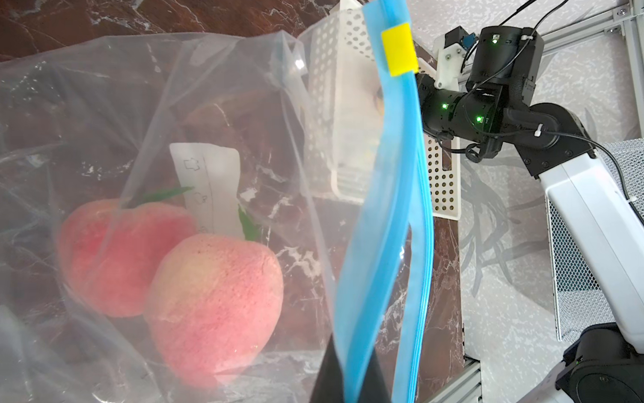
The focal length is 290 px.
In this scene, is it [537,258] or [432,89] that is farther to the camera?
[537,258]

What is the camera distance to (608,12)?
528 mm

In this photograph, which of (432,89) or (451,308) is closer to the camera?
(432,89)

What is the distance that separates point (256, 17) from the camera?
0.369 meters

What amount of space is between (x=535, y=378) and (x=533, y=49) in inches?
27.17

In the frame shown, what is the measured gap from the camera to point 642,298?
0.247 metres

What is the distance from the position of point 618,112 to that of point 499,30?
0.495m

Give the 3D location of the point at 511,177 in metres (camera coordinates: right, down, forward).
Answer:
(0.487, -0.058, 0.688)

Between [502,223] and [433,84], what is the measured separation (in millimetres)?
481

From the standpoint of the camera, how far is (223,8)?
0.342 meters

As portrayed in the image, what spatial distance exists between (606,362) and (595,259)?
9.4 cm

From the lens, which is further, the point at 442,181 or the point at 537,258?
the point at 537,258

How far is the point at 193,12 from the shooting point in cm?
32.0

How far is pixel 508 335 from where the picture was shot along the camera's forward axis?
2.233 ft

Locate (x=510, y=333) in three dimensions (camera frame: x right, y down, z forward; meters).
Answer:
(0.459, 0.298, 0.677)

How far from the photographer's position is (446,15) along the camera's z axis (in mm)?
597

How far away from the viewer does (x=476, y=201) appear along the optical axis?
75.2 centimetres
